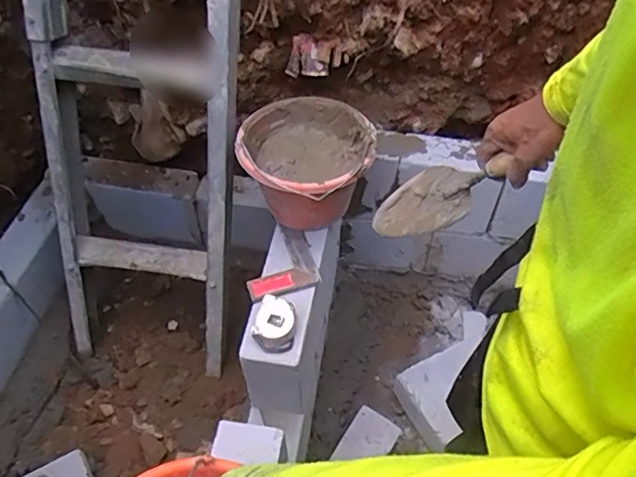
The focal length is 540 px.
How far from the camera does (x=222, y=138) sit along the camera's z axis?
1033mm

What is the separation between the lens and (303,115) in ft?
3.487

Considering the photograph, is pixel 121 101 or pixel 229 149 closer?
pixel 229 149

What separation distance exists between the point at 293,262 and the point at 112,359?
0.685 metres

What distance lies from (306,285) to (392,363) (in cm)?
49.9

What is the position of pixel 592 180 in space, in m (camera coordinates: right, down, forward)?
(0.144, -0.030, 0.282)

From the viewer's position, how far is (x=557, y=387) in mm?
325

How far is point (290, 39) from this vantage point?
1228 mm

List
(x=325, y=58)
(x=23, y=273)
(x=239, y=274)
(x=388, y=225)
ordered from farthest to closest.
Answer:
(x=239, y=274) → (x=23, y=273) → (x=325, y=58) → (x=388, y=225)

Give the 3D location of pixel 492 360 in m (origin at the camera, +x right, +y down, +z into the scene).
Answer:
(0.147, 0.103, 0.454)

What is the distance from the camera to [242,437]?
789mm

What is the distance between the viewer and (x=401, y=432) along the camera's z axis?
1200 mm

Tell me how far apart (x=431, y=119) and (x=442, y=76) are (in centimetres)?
13.6

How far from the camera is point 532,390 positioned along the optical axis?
391mm

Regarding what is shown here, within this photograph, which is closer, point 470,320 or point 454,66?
point 454,66

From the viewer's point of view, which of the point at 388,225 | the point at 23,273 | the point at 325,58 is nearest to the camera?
the point at 388,225

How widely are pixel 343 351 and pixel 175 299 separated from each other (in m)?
0.490

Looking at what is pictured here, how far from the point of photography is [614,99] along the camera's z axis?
9.82 inches

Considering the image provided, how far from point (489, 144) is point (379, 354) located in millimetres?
818

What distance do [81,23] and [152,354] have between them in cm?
81.0

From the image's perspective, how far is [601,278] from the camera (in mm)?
268

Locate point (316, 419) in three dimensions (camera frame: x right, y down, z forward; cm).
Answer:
(-0.2, 40.7, 121.7)

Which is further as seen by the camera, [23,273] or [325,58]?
[23,273]
